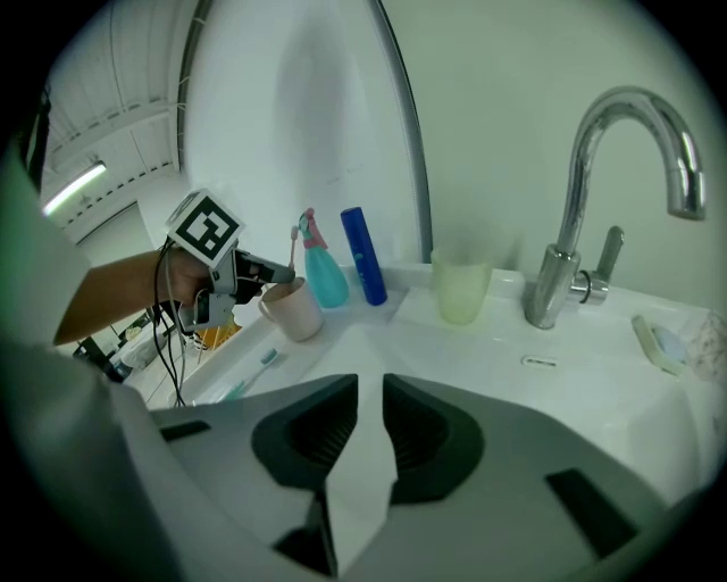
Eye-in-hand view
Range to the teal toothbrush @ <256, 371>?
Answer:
Estimated at 24.6cm.
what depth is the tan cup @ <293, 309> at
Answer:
About 26.0cm from the camera.
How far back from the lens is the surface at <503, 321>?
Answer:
It's roughly 20.3cm from the lens.
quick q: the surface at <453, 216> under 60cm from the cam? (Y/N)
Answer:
Y
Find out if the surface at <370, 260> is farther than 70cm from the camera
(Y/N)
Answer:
N
